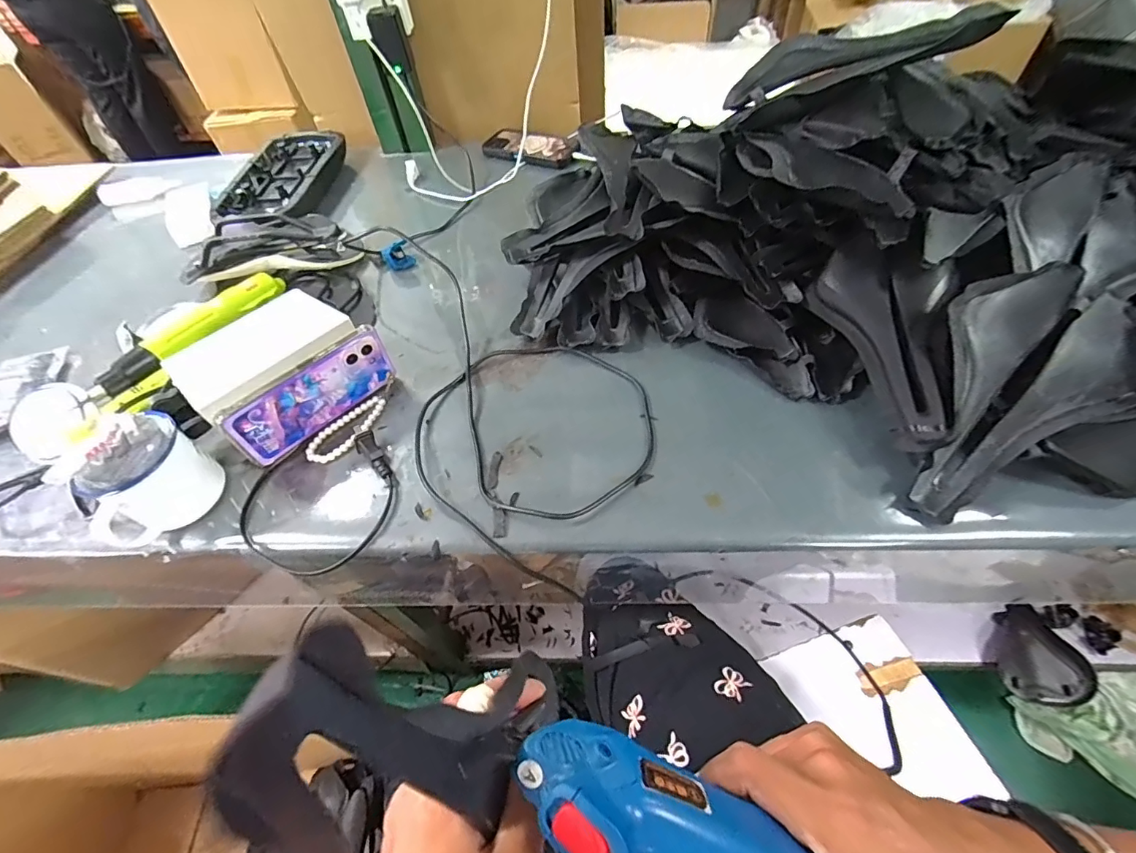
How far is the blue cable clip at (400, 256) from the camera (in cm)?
68.0
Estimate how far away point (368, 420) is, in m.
0.515
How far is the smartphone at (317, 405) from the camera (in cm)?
49.5
